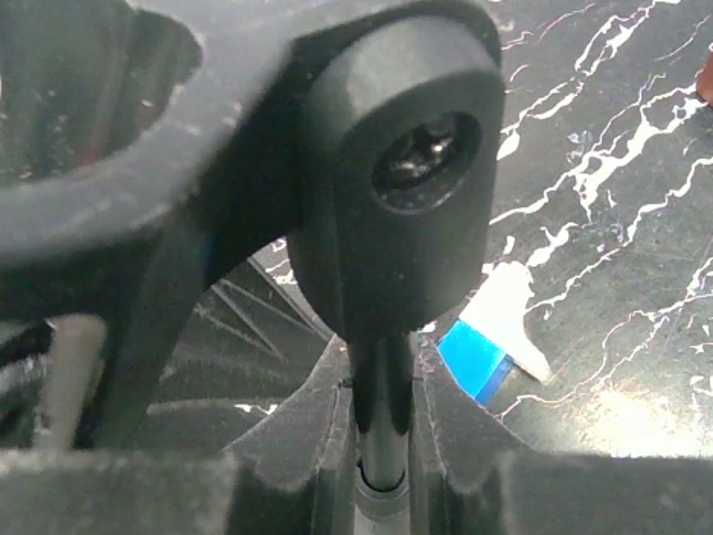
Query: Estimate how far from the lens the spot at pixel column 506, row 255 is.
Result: The spot at pixel column 506, row 255 sits about 13.8 inches away.
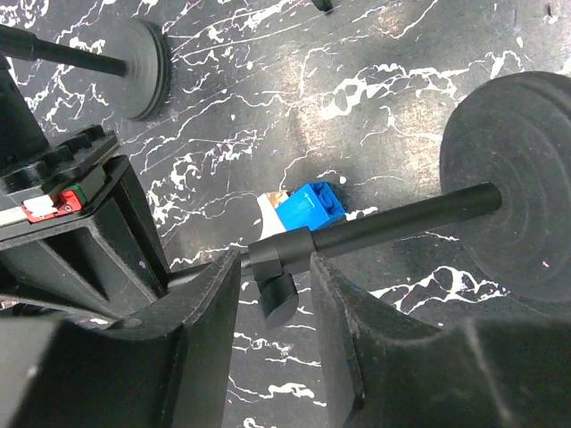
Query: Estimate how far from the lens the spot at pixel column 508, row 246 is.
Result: The spot at pixel column 508, row 246 sits about 7.1 inches away.
